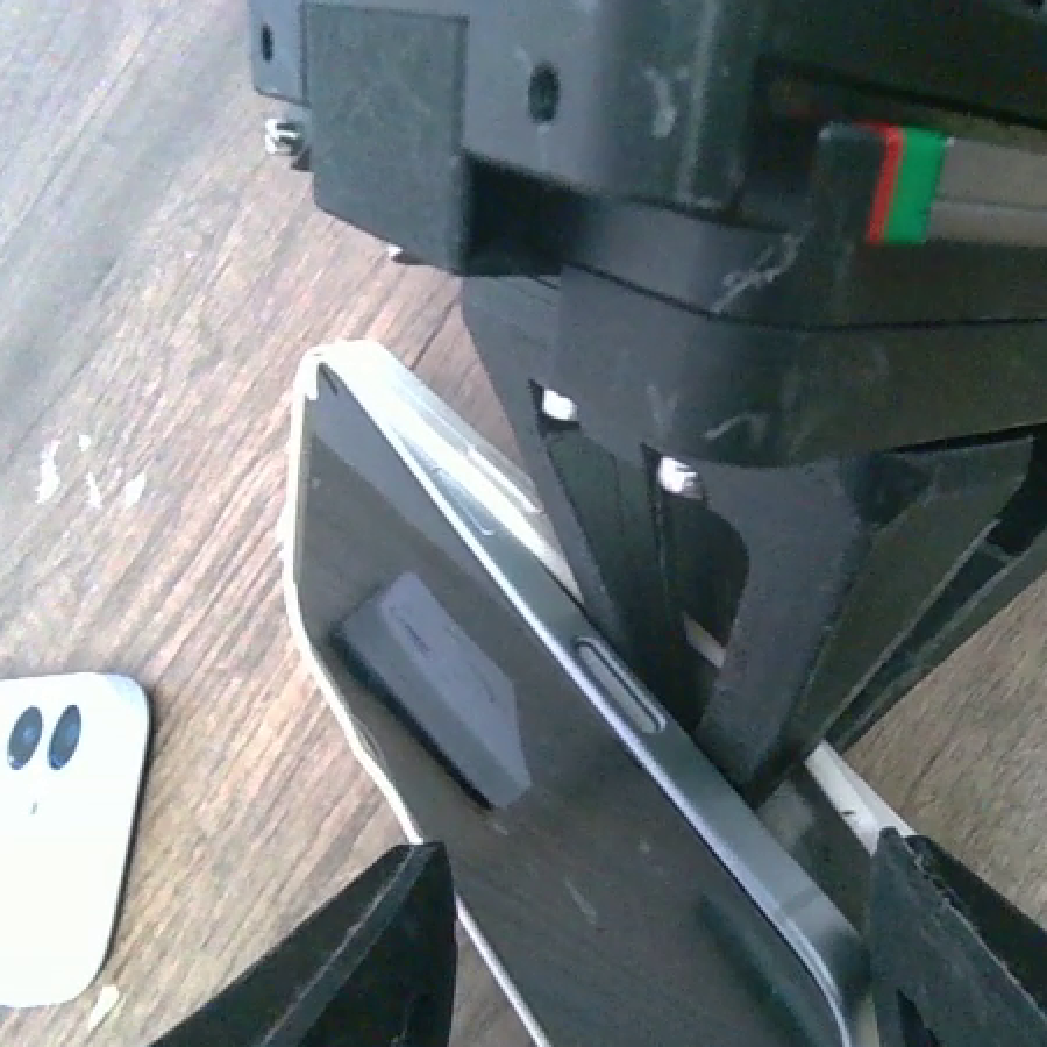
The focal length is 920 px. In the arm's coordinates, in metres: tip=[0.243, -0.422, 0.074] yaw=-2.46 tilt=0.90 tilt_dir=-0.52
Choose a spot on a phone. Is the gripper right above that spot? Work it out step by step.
Phone: at (24, 771)
Where the gripper would land: (711, 899)
Error right in the image ≈ -0.195 m
Error up in the image ≈ 0.034 m
Image right, in the arm's axes = (cos(yaw), sin(yaw)) = (cos(-2.46), sin(-2.46)) = (-0.777, -0.630)
Image up, in the arm's axes = (-sin(yaw), cos(yaw)) = (0.630, -0.777)
Move = error right × image right + error up × image up = -0.195 × (-0.777, -0.630) + 0.034 × (0.630, -0.777) = (0.173, 0.096) m
New position = tip + move = (0.243, -0.422) + (0.173, 0.096) = (0.416, -0.326) m
Length of the move = √(0.173² + 0.096²) = 0.198 m
Lined up (within 0.02 m)? 0.198 ≥ 0.02, so no
